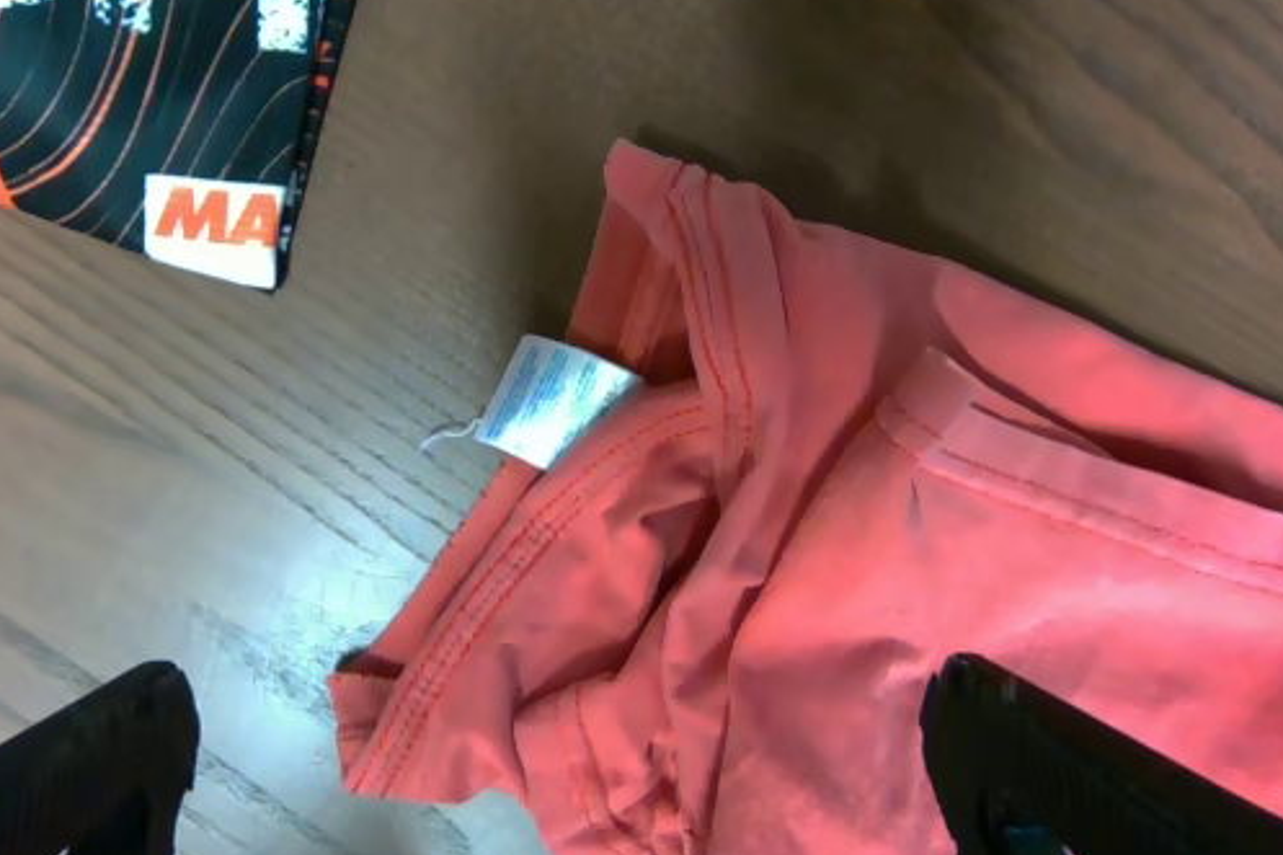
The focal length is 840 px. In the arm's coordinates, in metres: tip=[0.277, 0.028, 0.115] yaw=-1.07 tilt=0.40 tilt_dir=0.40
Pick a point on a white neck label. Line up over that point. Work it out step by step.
White neck label: pixel (556, 404)
Going straight down, the gripper lands at: (538, 511)
Gap right in the image ≈ 0.005 m
Gap up in the image ≈ 0.027 m
Image right, in the arm's axes = (cos(yaw), sin(yaw)) = (cos(-1.07), sin(-1.07)) = (0.480, -0.877)
Image up, in the arm's axes = (-sin(yaw), cos(yaw)) = (0.877, 0.480)
Move = gap right × image right + gap up × image up = 0.005 × (0.480, -0.877) + 0.027 × (0.877, 0.480) = (0.026, 0.009) m
New position = tip + move = (0.277, 0.028) + (0.026, 0.009) = (0.303, 0.037) m
Distance to move = √(0.026² + 0.009²) = 0.028 m
Lined up already (within 0.02 m)? 0.028 ≥ 0.02, so no
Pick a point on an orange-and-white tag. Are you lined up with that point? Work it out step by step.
Orange-and-white tag: pixel (220, 220)
Going straight down, the gripper lands at: (538, 511)
Gap right in the image ≈ -0.077 m
Gap up in the image ≈ 0.072 m
Image right, in the arm's axes = (cos(yaw), sin(yaw)) = (cos(-1.07), sin(-1.07)) = (0.480, -0.877)
Image up, in the arm's axes = (-sin(yaw), cos(yaw)) = (0.877, 0.480)
Move = gap right × image right + gap up × image up = -0.077 × (0.480, -0.877) + 0.072 × (0.877, 0.480) = (0.026, 0.102) m
New position = tip + move = (0.277, 0.028) + (0.026, 0.102) = (0.303, 0.130) m
Distance to move = √(0.026² + 0.102²) = 0.105 m
Lined up (within 0.02 m)? 0.105 ≥ 0.02, so no
